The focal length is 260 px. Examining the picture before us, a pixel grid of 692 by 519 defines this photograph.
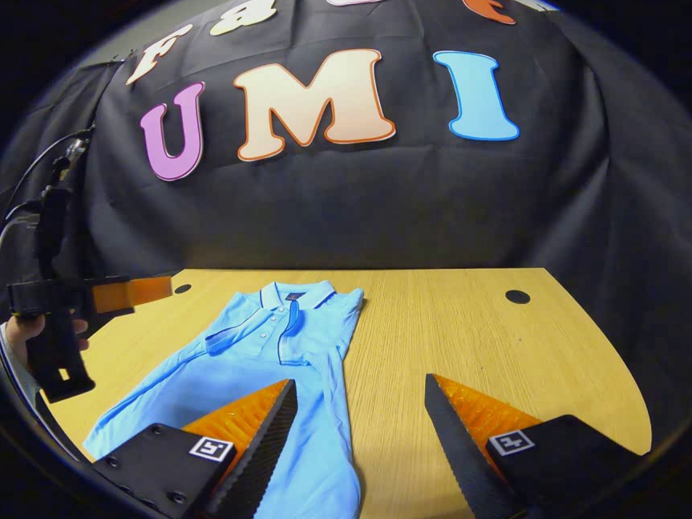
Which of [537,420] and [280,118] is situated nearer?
[537,420]

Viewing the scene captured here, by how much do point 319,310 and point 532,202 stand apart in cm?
56.2

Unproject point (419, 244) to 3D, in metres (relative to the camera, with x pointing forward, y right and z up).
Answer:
(0.577, 0.171, 0.041)

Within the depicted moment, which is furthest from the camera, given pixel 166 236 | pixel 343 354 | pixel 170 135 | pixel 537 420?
pixel 166 236

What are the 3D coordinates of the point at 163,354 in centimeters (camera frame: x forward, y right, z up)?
(37.0, -36.1, -20.0)

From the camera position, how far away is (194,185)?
1.931 ft

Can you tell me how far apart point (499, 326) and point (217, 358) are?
48.0cm

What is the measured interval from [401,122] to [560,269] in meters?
0.609

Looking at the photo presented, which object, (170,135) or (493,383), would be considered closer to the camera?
(493,383)

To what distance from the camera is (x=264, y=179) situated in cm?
55.6

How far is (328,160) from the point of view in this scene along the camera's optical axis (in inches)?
20.41

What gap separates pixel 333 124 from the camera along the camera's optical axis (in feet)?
1.573

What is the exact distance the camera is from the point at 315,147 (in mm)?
507

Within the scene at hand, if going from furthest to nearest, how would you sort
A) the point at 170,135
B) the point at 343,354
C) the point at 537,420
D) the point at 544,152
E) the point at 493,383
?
the point at 170,135 > the point at 544,152 > the point at 343,354 > the point at 493,383 > the point at 537,420

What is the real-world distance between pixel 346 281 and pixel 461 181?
14.39 inches

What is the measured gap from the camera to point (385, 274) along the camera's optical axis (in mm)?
593

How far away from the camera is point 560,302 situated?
1.234ft

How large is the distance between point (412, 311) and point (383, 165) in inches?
13.48

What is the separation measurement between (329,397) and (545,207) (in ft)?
2.121

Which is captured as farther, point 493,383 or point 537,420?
point 493,383

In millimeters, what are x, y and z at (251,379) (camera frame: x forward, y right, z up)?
(318, -142, -197)

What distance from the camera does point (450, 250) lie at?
0.571 m

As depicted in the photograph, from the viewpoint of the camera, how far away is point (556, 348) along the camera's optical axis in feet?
0.902
